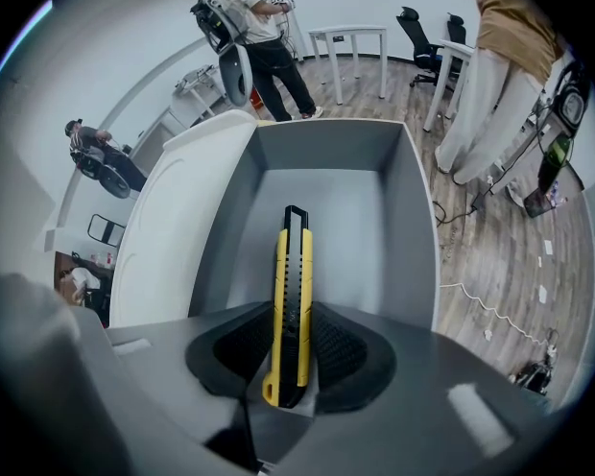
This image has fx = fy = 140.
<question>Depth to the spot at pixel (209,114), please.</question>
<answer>about 1884 mm</answer>
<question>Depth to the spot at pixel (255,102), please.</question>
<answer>about 1386 mm</answer>
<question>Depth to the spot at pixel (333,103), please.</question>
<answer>about 1099 mm</answer>
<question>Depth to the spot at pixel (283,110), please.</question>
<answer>about 992 mm</answer>
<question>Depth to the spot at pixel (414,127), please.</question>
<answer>about 795 mm</answer>
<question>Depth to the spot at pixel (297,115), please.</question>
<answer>about 1177 mm</answer>
